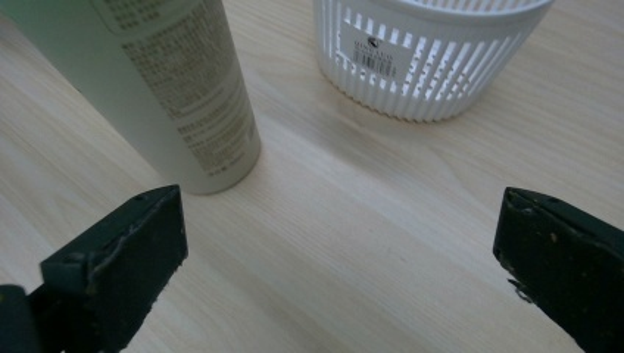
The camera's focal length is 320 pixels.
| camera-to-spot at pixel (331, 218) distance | 8.7 in |
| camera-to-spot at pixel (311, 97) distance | 10.6 in |
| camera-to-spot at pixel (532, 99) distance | 10.5 in |
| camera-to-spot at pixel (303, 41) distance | 11.8 in |
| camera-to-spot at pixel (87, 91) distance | 5.2 in |
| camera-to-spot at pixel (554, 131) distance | 9.9 in |
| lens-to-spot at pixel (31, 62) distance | 11.5 in |
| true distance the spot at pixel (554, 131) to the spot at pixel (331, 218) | 7.6 in |
